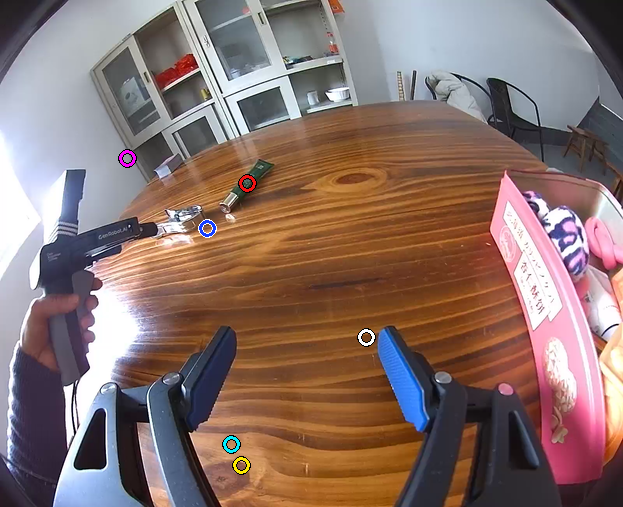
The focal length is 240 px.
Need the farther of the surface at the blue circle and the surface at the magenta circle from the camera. surface at the magenta circle
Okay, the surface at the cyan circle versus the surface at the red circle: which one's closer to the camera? surface at the cyan circle
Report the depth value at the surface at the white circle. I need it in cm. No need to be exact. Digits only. 15
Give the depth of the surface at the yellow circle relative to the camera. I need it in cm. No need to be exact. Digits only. 11
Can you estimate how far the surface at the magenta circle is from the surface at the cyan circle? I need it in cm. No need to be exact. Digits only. 201
